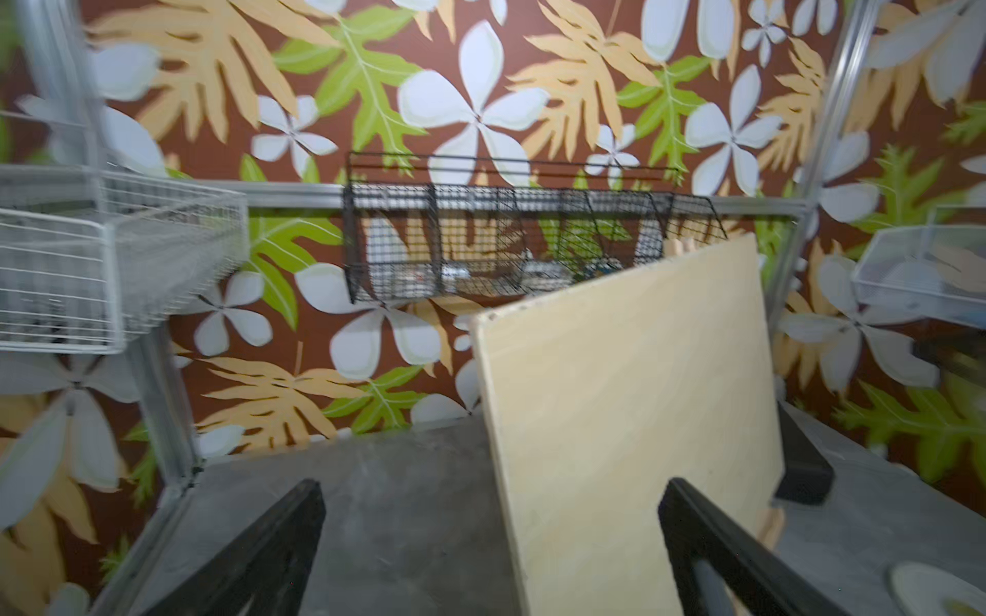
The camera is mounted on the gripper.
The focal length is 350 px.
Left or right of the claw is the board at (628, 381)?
Right.
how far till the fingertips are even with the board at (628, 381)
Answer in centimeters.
12.5cm.
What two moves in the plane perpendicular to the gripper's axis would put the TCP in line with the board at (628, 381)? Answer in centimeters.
9.4cm right and 6.2cm down.
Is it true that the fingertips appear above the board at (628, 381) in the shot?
No.
